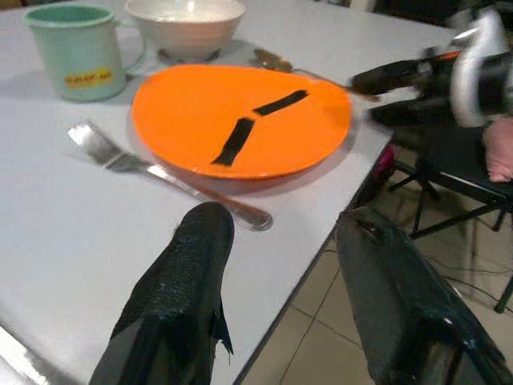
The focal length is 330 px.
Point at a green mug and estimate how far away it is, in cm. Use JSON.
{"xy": [75, 38], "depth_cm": 30.8}
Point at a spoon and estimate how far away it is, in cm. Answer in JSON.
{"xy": [269, 60], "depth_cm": 45.7}
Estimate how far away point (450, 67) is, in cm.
26.6
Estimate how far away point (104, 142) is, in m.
0.286
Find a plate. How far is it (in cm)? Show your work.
Position in the image: (221, 122)
Endpoints: (133, 117), (349, 129)
Size in the image = √((349 − 133)² + (129 − 117)²) = 216 px
Real size ≈ 20.7 cm
Distance = focal length × real size / size in the image = 330 × 20.7 / 216 = 31.6 cm
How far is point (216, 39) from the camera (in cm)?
44.2
